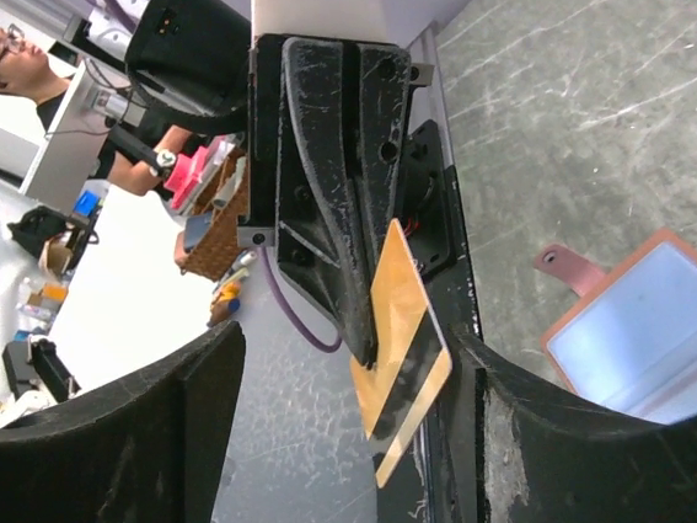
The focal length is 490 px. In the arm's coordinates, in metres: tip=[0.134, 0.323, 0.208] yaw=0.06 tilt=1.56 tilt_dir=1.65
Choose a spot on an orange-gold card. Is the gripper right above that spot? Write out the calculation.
Orange-gold card: at (405, 348)
Where the gripper would land: (384, 341)
Error right in the image ≈ 0.011 m
Error up in the image ≈ -0.009 m
Image right, in the arm's axes = (cos(yaw), sin(yaw)) = (cos(0.06), sin(0.06)) = (0.998, 0.060)
Image up, in the arm's axes = (-sin(yaw), cos(yaw)) = (-0.060, 0.998)
Move = error right × image right + error up × image up = 0.011 × (0.998, 0.060) + (-0.009) × (-0.060, 0.998) = (0.012, -0.008) m
Target = tip + move = (0.134, 0.323) + (0.012, -0.008) = (0.146, 0.315) m
Length of the move = √(0.012² + (-0.008)²) = 0.014 m
Lined up (within 0.02 m)? 0.014 < 0.02, so yes
